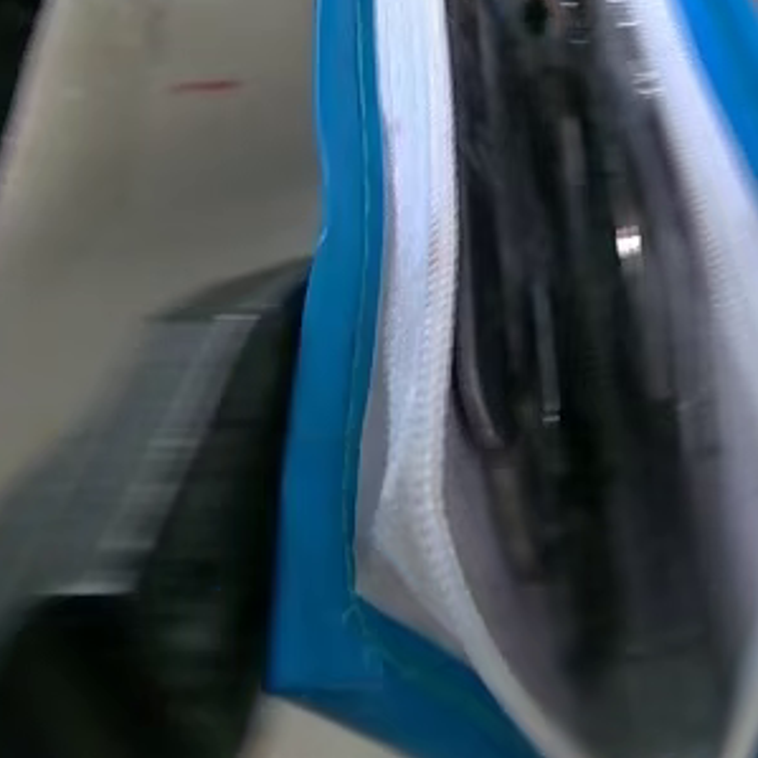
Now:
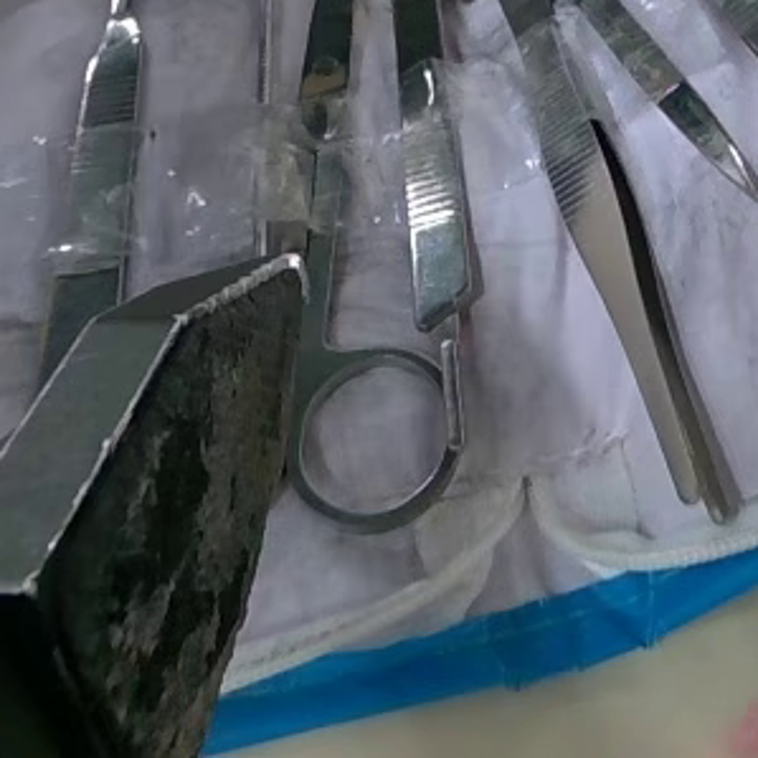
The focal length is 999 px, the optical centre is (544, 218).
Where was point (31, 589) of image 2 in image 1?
on the gripper
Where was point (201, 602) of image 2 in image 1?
on the gripper
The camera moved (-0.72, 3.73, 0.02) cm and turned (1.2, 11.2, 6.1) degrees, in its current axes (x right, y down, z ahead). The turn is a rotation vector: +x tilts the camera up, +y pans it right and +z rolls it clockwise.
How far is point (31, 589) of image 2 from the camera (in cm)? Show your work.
Same point in image 1: it moves with the camera, so can't triangulate
Estimated depth ≈ 5.4 cm
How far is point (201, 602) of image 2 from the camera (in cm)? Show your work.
Same point in image 1: it moves with the camera, so can't triangulate
Estimated depth ≈ 7.2 cm
